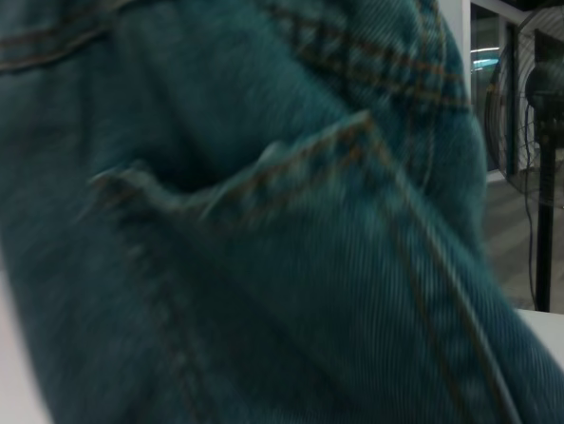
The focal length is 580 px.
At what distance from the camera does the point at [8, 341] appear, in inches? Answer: roughly 24.4 in
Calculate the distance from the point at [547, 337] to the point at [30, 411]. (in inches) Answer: roughly 17.4 in
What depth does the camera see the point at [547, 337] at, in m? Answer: roughly 0.526 m
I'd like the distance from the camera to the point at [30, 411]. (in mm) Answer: roughly 454 mm
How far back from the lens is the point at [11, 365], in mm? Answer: roughly 550 mm
